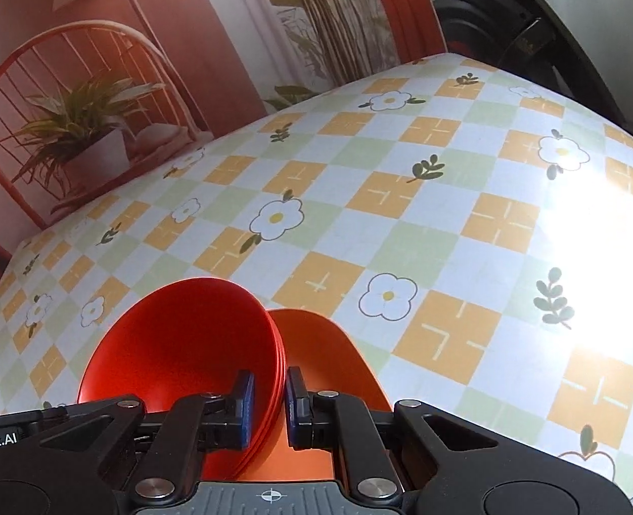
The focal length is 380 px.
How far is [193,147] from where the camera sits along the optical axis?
692mm

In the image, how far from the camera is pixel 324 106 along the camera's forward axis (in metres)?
0.51

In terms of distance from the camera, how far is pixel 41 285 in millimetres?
467

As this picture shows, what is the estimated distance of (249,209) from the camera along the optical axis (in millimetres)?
400

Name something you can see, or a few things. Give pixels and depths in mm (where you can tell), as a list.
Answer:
- printed backdrop (163, 51): 550 mm
- orange plate (325, 355)

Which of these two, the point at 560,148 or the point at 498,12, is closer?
the point at 560,148

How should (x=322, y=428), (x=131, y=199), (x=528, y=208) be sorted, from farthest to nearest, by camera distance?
(x=131, y=199)
(x=528, y=208)
(x=322, y=428)

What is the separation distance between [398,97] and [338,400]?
1.506ft

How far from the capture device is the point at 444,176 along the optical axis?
34.1 cm

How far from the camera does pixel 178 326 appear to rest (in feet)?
0.61

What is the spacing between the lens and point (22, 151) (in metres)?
0.54

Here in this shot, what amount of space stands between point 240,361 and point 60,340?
1.078 feet

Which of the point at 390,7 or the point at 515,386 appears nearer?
the point at 515,386

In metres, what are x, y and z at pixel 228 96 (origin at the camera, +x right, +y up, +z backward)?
(-0.156, 0.304, -0.654)

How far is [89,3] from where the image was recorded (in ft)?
1.41

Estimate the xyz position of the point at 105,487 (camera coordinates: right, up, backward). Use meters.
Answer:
(-0.034, -0.038, -0.047)

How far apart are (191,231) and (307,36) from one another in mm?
448

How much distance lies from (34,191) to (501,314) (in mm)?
813
